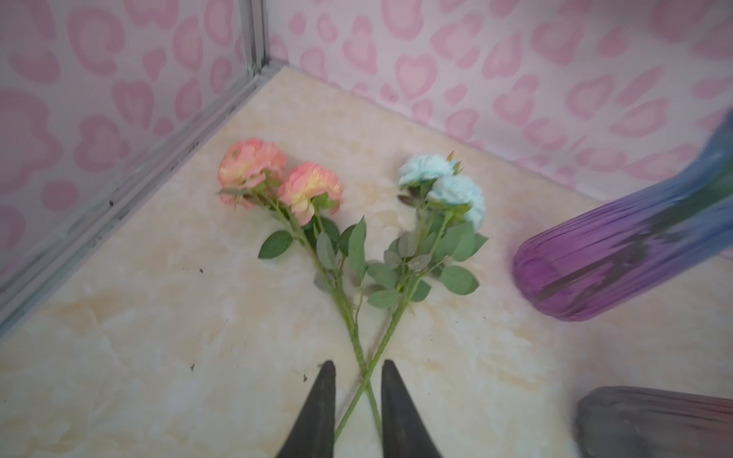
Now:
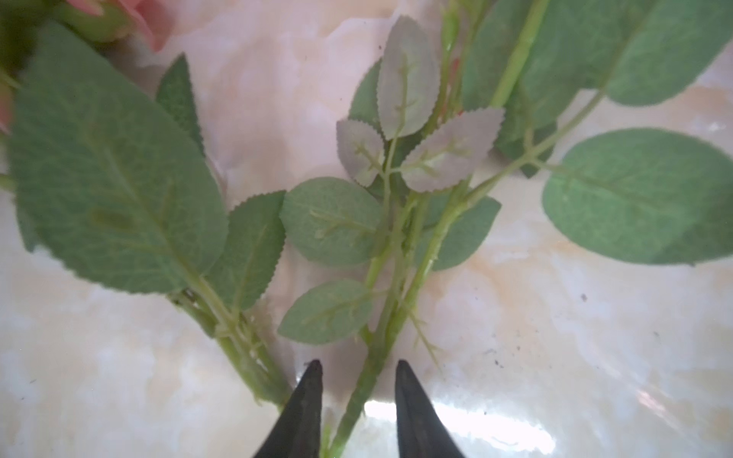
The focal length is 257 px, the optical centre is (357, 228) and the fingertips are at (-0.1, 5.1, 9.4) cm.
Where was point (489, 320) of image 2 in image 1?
[429, 323]
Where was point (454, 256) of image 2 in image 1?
[418, 299]
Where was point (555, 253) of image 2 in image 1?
[447, 306]
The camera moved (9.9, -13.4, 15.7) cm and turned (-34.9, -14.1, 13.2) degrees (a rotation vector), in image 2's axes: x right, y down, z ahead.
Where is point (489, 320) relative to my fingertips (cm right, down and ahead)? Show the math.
Match in image 1: (429, 323)
Lens distortion: small
Without the rotation = (429, 323) rotated by (34.9, 14.1, -13.2) degrees = (507, 134)
Shift in y = 134 - 320 = -186 px
Pixels from centre = 134 - 228 = -94 px
Depth = (focal length * move down - pixels from centre * move ahead) / shift = (257 * (-13.4) - (-94) * 15.7) / (-186) = (-3443.8 - (-1475.8)) / (-186) = -1968 / (-186) = 10.6 cm
Right of the camera: about 5.5 cm
Down from the camera: about 3.5 cm
Offset = (right, down, depth) - fingertips = (5.5, 3.5, 10.6) - (-0.1, 5.1, 9.4) = (5.6, -1.6, 1.2) cm
Would closing now pinch that exact spot? no
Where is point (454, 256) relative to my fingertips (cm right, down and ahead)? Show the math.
Match in image 1: (418, 299)
Lens distortion: small, but non-square pixels can throw off triangulation
Depth: about 9.8 cm
Right of the camera = (x - centre x) * depth / focal length = (454 - 357) * 9.8 / 257 = 3.7 cm
Down from the camera = (y - centre y) * depth / focal length = (256 - 228) * 9.8 / 257 = 1.1 cm
Offset = (right, down, depth) - fingertips = (3.7, 1.1, 9.8) - (-0.1, 5.1, 9.4) = (3.8, -4.0, 0.4) cm
Would closing now pinch that exact spot? no
